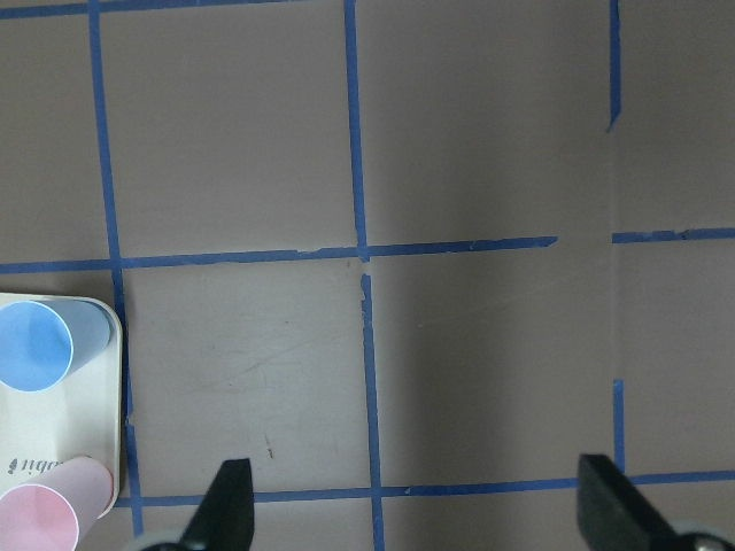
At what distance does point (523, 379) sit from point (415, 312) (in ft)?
0.41

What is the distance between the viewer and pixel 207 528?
0.11 m

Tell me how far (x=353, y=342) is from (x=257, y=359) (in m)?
0.10

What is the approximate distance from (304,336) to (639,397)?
0.33 m

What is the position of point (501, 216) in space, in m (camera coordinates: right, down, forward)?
(0.124, -0.058, 0.507)

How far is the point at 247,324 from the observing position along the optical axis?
1.700ft

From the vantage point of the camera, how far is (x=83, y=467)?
19.78 inches

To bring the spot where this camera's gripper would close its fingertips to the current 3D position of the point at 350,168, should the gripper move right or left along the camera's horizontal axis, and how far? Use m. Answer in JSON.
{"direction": "left", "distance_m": 0.031}

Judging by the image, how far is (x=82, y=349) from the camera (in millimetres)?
454

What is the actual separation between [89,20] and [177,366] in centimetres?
33.8

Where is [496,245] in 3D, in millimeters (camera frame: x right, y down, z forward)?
(120, -31, 509)

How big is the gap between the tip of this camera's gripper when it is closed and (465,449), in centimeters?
39.2

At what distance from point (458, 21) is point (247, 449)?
458mm

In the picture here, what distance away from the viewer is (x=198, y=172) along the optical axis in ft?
1.66

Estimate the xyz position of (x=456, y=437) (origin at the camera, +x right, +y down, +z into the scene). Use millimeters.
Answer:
(85, 158, 526)

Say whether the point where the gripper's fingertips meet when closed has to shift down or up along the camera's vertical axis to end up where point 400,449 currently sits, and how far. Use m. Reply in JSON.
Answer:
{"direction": "down", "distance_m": 0.113}

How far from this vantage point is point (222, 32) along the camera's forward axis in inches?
19.50

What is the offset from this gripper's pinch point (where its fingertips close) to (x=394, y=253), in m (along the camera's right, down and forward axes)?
(0.010, -0.081, 0.351)

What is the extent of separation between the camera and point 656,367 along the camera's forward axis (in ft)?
1.70

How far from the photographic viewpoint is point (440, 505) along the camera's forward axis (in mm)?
532

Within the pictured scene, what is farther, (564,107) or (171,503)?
(171,503)

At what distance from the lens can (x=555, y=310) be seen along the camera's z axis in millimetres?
515

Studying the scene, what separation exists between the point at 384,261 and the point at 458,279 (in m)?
0.07
